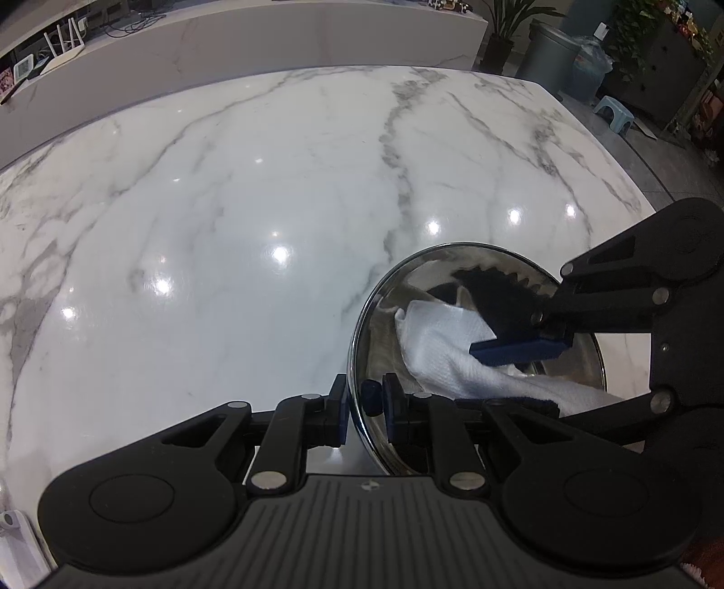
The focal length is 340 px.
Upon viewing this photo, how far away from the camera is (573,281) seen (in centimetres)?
12.8

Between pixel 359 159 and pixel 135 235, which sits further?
pixel 359 159

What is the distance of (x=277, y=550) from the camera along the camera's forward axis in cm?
4.2

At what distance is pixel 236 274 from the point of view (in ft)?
0.687

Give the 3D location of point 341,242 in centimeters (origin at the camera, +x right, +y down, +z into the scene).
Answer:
(-1.9, -4.1, 23.3)

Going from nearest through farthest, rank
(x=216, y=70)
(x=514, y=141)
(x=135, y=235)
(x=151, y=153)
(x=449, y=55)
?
(x=135, y=235) → (x=151, y=153) → (x=514, y=141) → (x=216, y=70) → (x=449, y=55)

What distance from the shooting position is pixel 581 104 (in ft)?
4.962

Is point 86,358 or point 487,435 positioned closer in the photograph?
point 487,435

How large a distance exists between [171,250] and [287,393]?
13.2cm

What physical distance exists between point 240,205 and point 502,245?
8.20 inches

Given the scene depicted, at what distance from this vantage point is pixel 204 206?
231 mm

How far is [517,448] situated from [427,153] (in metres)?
0.290

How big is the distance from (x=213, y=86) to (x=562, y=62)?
5.470 ft

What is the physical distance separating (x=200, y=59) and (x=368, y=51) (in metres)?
0.661

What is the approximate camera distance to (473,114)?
13.96 inches

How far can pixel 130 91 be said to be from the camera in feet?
2.745

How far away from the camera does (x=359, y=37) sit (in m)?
1.023

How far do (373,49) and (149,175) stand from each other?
1262mm

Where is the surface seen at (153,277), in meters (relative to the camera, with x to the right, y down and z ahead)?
(-0.148, -0.016, 0.198)

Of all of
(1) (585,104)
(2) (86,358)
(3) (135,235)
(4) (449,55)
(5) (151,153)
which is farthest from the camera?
(1) (585,104)

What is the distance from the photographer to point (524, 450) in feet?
0.214

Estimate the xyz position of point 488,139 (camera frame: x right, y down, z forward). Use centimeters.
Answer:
(13.5, -18.2, 33.2)

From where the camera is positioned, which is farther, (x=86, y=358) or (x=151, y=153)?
(x=151, y=153)
